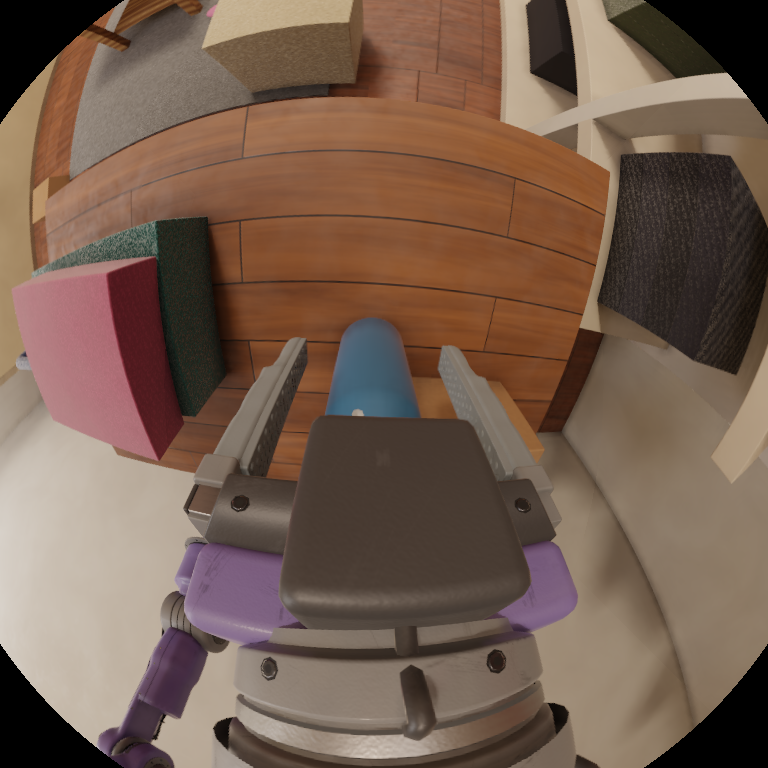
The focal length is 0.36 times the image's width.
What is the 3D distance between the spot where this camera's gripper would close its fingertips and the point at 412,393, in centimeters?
4.6

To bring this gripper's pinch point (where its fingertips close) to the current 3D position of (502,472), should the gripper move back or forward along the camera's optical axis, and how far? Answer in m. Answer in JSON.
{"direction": "back", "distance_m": 0.083}

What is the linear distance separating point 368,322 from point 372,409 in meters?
0.14

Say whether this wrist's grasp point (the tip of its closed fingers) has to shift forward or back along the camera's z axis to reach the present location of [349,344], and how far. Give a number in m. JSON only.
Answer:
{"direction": "forward", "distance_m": 0.080}

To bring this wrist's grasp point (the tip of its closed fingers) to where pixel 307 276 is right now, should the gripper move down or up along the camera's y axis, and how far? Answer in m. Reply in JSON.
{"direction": "up", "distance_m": 0.094}

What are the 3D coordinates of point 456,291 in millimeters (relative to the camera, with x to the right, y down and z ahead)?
(79, -100, 285)

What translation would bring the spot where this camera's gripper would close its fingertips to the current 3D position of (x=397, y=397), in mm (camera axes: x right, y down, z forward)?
(14, 27, 8)

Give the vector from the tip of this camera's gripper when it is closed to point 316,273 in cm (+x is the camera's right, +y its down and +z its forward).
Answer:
(-6.4, -9.6, 10.1)

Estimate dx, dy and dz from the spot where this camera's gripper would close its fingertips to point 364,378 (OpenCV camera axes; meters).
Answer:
(-0.007, 0.015, 0.019)

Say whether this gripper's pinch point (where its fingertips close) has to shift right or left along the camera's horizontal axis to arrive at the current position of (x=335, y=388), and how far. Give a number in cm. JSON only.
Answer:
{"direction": "left", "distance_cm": 2.9}

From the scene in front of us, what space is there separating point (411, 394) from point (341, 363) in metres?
0.07

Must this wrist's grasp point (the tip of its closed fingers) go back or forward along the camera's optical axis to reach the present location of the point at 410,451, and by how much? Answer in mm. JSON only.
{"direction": "back", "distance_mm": 124}

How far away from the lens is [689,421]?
1.950ft

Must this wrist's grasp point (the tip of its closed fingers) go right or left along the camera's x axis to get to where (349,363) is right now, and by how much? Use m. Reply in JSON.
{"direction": "left", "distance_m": 0.021}

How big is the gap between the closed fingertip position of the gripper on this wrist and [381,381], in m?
0.02

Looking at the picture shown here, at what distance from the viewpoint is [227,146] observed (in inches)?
7.15

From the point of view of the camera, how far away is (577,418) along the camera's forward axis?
51.98 inches

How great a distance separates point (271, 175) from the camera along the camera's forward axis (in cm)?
20.8

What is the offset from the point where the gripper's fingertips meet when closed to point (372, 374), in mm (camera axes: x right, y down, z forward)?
(-2, 12, 22)

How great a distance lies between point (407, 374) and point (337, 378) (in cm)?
5.4
